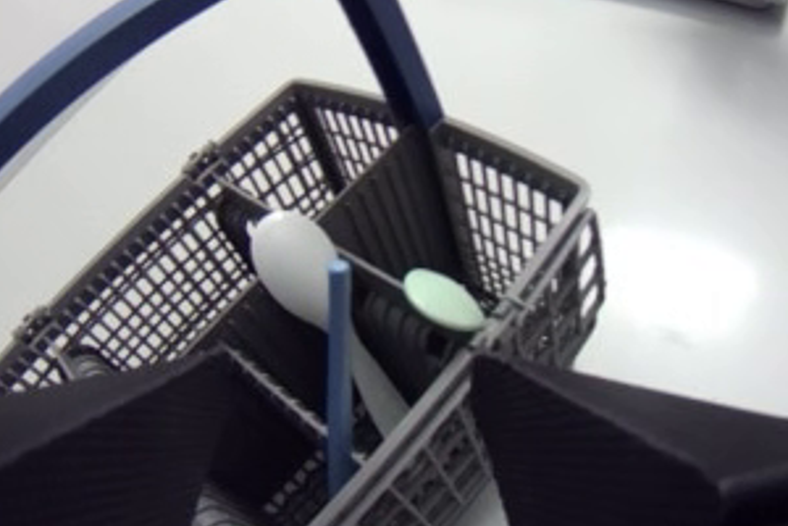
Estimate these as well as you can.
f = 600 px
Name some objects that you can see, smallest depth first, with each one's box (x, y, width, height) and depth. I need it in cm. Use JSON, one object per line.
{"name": "light green spoon", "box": [402, 268, 84, 63], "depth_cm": 15.4}
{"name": "white plastic spoon", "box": [250, 210, 160, 224], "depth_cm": 19.3}

